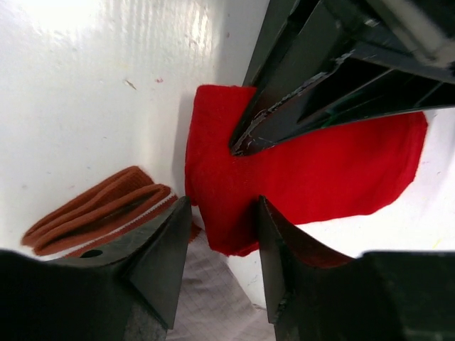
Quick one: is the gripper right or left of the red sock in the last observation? left
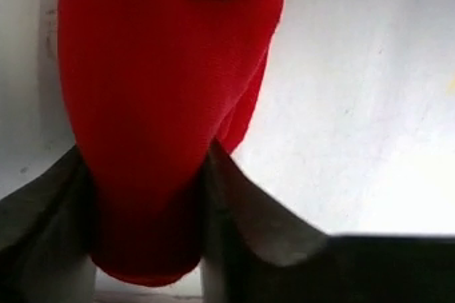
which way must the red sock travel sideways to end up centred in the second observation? right
